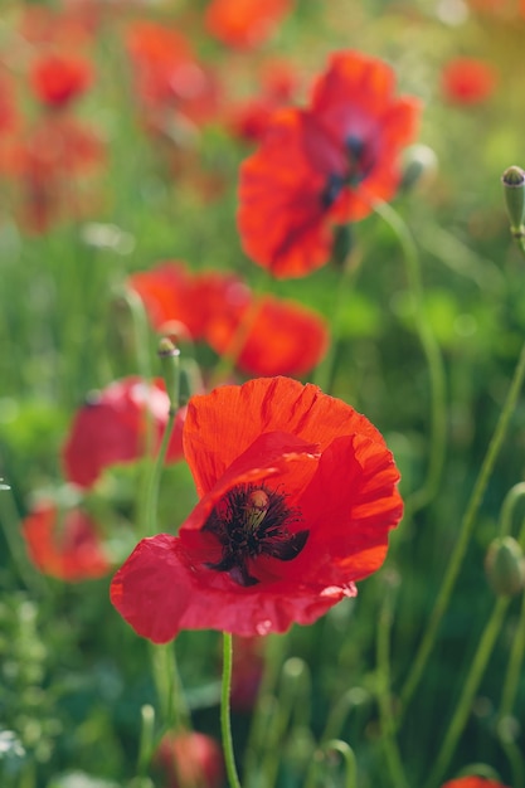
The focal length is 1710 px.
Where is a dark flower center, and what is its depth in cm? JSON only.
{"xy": [253, 530], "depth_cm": 40.5}
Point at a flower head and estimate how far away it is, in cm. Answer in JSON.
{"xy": [265, 516], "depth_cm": 40.8}
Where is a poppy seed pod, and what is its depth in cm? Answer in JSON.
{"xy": [170, 369], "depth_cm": 42.7}
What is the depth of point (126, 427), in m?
0.54
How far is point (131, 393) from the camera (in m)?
0.54
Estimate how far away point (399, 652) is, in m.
0.64
